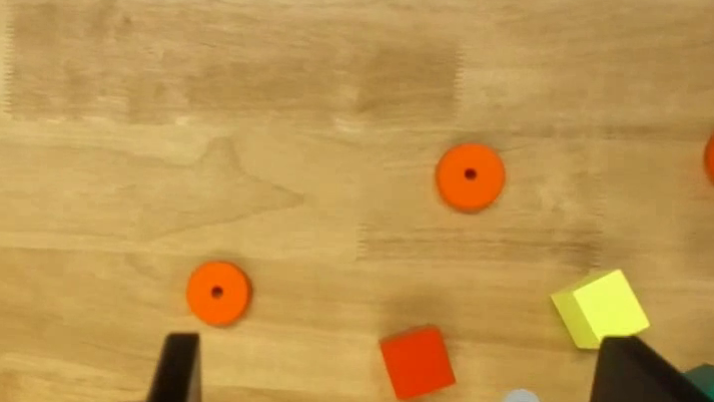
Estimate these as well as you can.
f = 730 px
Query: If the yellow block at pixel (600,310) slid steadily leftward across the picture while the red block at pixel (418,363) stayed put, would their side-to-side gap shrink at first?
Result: yes
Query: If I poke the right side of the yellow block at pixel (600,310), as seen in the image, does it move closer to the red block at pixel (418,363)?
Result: yes
